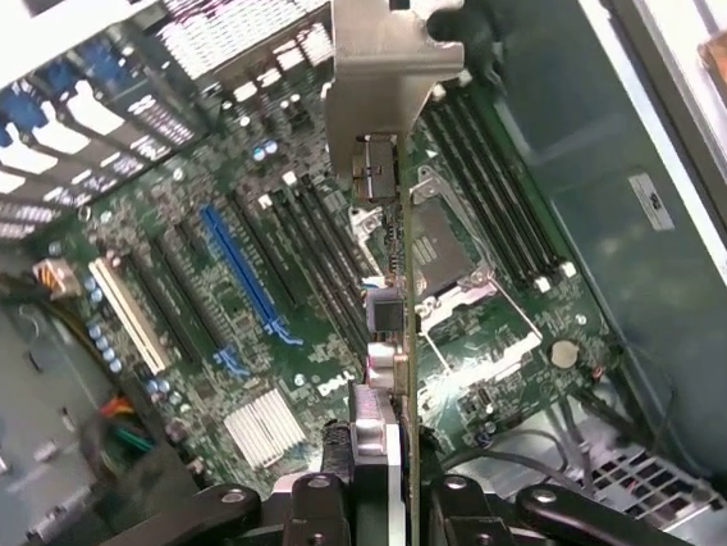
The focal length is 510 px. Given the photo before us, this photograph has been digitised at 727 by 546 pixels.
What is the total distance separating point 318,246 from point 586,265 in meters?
0.186

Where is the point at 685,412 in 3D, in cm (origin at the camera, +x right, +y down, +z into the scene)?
(20.9, 9.0, 32.4)

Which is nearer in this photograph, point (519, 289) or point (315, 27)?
point (315, 27)

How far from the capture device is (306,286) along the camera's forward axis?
1.148 feet

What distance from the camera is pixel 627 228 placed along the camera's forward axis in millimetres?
277

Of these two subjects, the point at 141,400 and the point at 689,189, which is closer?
the point at 689,189

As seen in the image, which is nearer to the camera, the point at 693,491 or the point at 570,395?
the point at 693,491

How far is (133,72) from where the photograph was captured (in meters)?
0.236

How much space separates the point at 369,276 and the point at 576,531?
0.881 feet

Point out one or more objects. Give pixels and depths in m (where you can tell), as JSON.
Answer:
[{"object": "GPU", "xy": [388, 315]}, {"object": "bracket", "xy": [388, 55]}, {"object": "motherboard", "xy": [279, 300], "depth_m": 0.350}, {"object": "processor socket", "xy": [446, 253], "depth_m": 0.353}]

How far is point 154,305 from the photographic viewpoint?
13.51 inches

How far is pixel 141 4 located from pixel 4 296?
0.616ft

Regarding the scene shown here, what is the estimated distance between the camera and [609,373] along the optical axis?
0.373 meters

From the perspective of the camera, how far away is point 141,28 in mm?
214

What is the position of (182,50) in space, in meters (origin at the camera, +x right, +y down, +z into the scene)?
(-0.097, -0.119, 0.271)

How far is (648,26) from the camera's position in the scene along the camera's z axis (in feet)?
0.680

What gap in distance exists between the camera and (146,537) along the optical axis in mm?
83

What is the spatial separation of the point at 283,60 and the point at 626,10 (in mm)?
195
